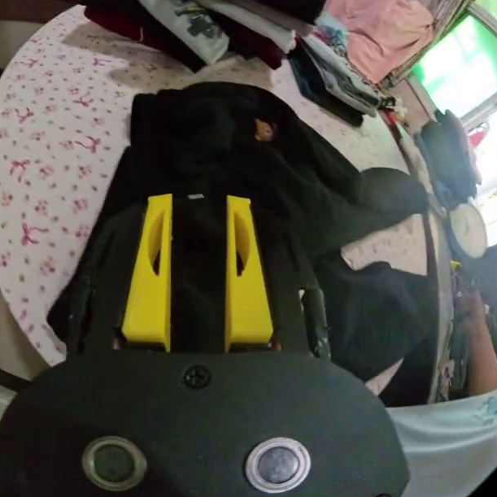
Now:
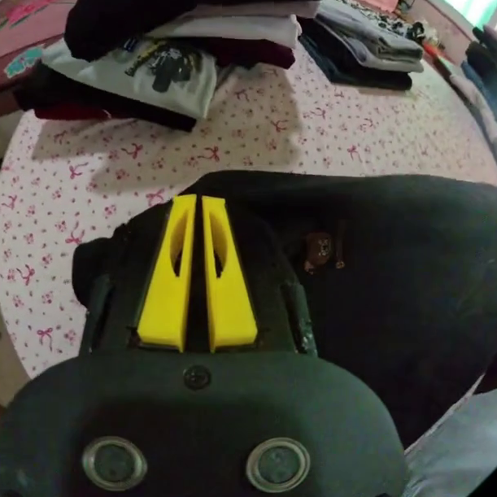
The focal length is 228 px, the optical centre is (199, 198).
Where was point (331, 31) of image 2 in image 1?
[313, 59]
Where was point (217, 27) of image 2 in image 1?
[243, 16]
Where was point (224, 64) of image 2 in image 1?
[232, 47]
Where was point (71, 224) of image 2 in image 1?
[83, 92]
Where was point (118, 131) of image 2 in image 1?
[142, 52]
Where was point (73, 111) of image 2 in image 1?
[117, 22]
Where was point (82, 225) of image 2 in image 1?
[92, 95]
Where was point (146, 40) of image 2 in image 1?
[194, 2]
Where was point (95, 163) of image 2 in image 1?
[117, 63]
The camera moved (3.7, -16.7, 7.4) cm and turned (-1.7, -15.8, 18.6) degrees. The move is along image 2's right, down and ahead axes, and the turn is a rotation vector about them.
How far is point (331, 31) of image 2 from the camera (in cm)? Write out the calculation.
Match in image 1: (313, 59)
Lens distortion: too large to triangulate
Depth ≈ 40.4 cm
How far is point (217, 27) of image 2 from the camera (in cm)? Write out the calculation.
Match in image 1: (243, 16)
Lens distortion: too large to triangulate
Depth ≈ 26.9 cm
